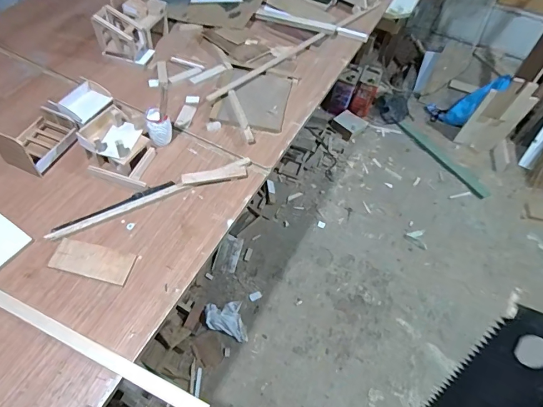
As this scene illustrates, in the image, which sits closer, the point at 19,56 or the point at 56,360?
the point at 56,360

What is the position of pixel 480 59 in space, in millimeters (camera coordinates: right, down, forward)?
(1170, -811, 2256)

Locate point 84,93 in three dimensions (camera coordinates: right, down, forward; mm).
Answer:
(-520, -306, 1007)

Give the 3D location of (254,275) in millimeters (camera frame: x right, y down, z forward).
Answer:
(-77, 307, 1604)

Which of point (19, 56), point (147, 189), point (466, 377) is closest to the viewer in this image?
point (466, 377)

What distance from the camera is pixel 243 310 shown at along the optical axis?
1.507 metres

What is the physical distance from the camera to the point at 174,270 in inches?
31.79

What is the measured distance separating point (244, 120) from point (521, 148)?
5.755ft

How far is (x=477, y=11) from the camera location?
2.150 m

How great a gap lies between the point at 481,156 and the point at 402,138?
40.6 centimetres

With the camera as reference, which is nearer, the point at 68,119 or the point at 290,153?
the point at 68,119

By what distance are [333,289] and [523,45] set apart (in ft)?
5.528

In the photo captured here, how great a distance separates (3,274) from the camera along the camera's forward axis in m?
0.748

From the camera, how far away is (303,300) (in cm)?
156.6

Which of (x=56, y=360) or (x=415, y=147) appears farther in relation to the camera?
(x=415, y=147)

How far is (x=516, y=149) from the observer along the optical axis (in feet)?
7.015

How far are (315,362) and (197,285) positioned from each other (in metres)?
0.544

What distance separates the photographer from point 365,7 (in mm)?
1494

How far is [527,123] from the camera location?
7.069 feet

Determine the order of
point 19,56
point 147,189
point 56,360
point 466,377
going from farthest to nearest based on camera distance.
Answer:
point 19,56 → point 147,189 → point 56,360 → point 466,377

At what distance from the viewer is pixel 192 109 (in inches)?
43.67

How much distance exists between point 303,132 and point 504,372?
6.205 ft

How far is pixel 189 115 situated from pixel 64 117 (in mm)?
337
